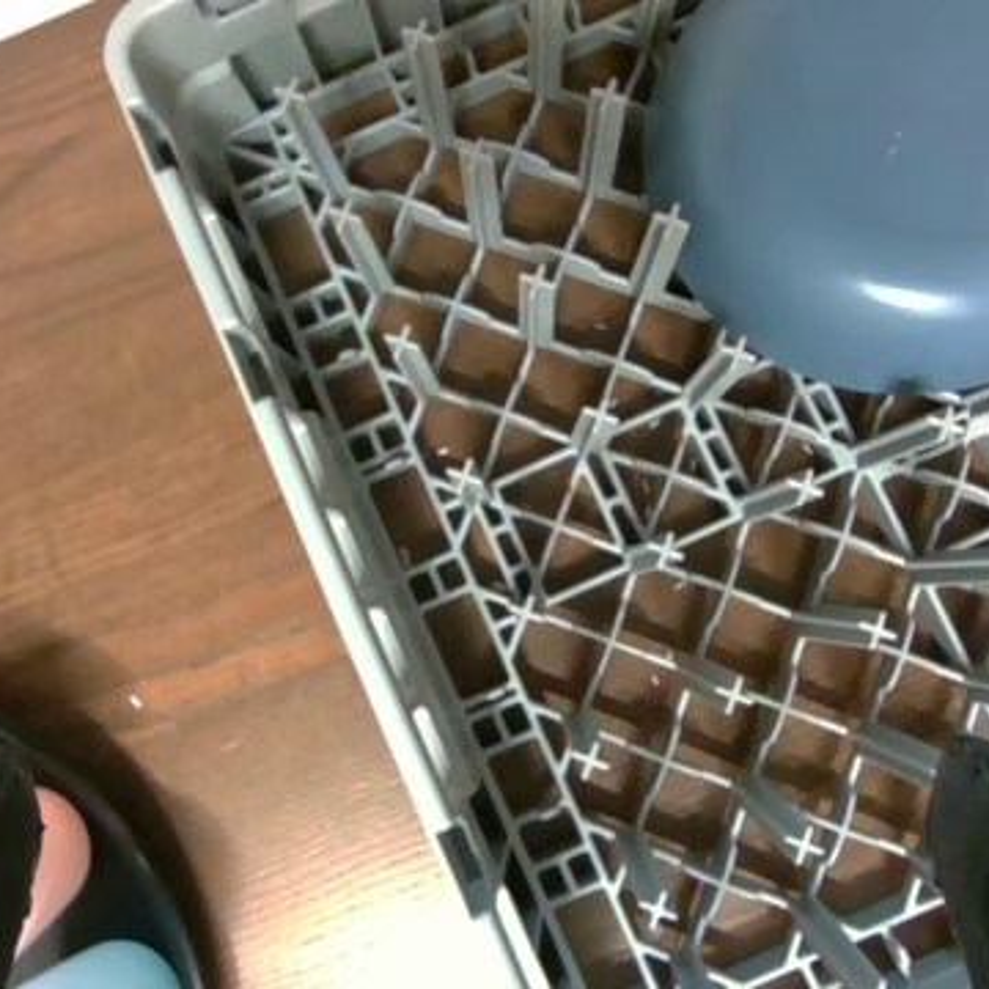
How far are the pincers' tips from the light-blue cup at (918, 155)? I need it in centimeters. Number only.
30.3
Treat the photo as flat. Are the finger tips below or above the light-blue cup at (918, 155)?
below
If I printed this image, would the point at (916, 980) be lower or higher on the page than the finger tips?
lower
